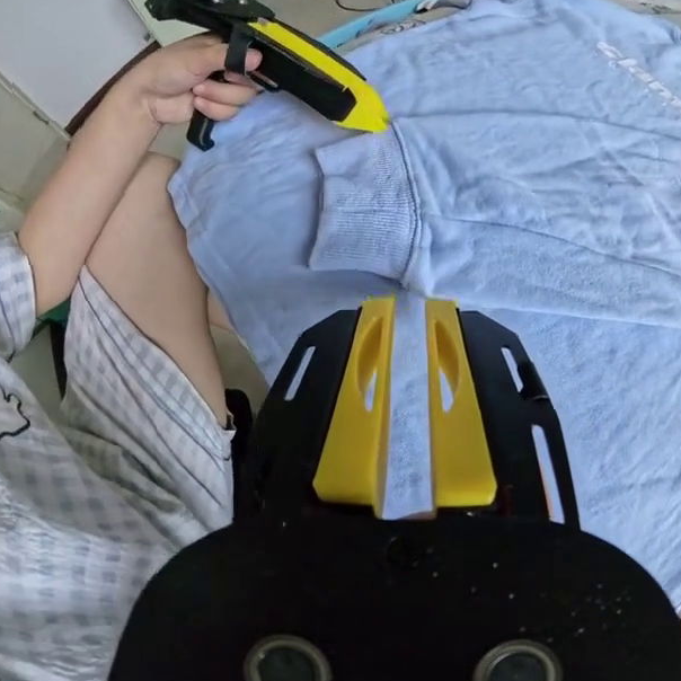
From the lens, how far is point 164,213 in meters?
0.352

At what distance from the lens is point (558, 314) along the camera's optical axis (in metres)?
0.204

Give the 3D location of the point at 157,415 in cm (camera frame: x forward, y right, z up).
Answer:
(36.3, -22.8, -9.4)

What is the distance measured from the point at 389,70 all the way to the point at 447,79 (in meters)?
0.069

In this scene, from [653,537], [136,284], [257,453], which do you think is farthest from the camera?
[136,284]

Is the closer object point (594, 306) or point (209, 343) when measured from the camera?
point (594, 306)

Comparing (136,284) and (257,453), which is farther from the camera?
(136,284)

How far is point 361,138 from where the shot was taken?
0.847 feet

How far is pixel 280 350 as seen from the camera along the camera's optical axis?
0.267 m

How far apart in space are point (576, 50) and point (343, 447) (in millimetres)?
519

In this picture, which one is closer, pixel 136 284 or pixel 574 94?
pixel 574 94

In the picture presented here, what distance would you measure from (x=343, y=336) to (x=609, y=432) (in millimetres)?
225

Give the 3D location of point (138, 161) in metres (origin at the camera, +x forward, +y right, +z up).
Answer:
(0.318, -0.260, 0.205)

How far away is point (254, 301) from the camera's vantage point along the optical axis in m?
0.279

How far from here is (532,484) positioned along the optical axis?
0.183 ft

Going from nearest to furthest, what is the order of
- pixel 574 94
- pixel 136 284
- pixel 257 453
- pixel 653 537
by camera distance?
pixel 257 453
pixel 653 537
pixel 574 94
pixel 136 284

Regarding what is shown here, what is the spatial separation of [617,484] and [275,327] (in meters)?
0.305

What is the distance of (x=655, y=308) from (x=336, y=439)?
27.3 cm

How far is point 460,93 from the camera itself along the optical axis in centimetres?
25.3

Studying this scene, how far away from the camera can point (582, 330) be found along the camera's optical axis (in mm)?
197

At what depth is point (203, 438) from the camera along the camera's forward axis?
41.1 cm

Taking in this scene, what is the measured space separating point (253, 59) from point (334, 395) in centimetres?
25.7

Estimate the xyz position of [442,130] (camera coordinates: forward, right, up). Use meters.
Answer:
(0.247, 0.089, 0.197)
